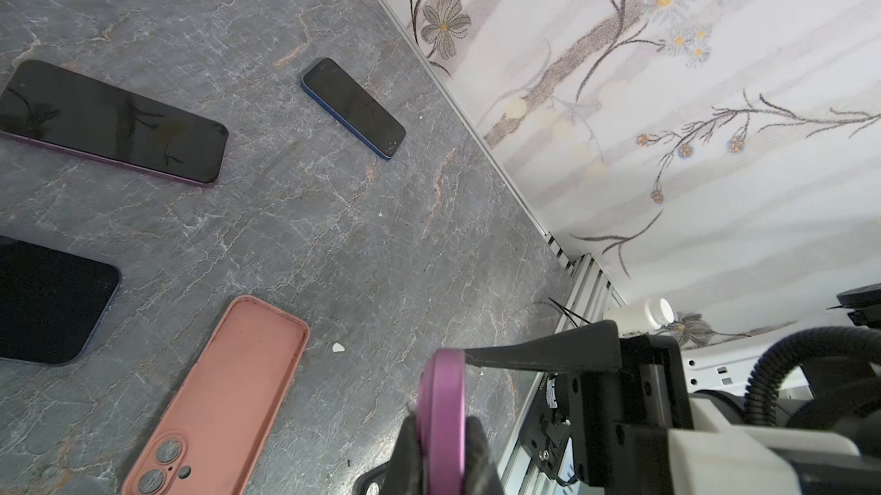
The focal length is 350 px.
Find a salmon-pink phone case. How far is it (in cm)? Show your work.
Location: (193, 467)
Endpoints: (175, 394), (266, 438)
Apparent size = √((266 - 175)² + (438 - 394)²) = 101 px
True size ≈ 7.6 cm
Depth = focal length · true size / apparent size = 350 · 7.6 / 101 = 26.3 cm
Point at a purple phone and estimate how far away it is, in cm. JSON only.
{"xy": [58, 109], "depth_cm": 28.2}
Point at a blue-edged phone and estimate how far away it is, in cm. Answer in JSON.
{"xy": [329, 85], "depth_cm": 46.7}
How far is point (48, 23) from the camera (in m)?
0.31
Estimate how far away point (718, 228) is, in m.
0.60
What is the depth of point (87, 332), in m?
0.25
